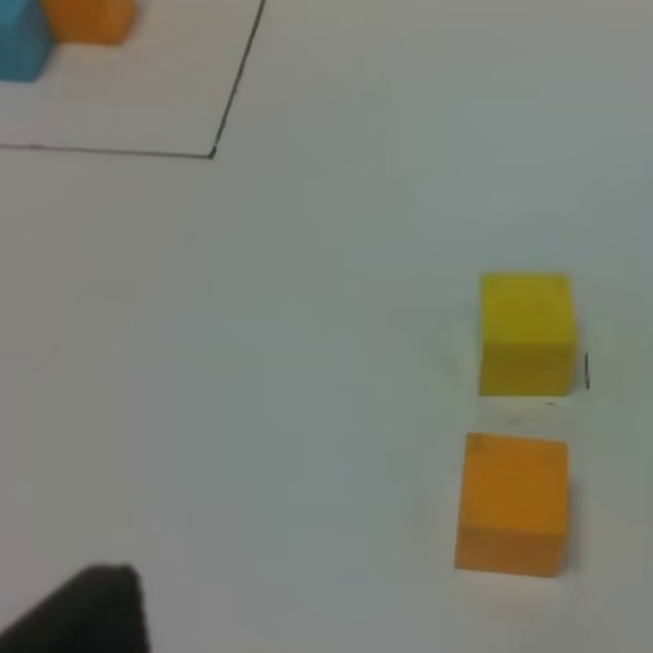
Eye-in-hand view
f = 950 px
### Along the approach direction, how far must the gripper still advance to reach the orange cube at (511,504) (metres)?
0.209 metres

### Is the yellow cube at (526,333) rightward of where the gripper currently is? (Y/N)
Y

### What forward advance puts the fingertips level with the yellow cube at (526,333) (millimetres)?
278 millimetres

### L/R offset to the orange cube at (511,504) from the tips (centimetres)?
right by 2.4 centimetres

